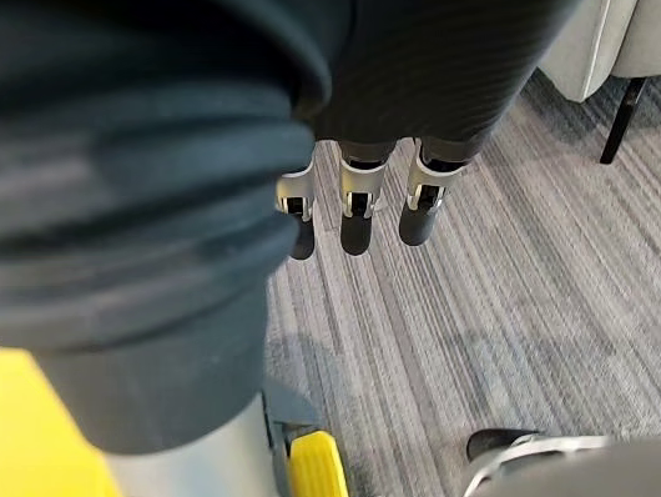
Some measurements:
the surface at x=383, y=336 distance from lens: 622 mm.
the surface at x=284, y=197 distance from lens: 144 mm.
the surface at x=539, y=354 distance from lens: 532 mm.
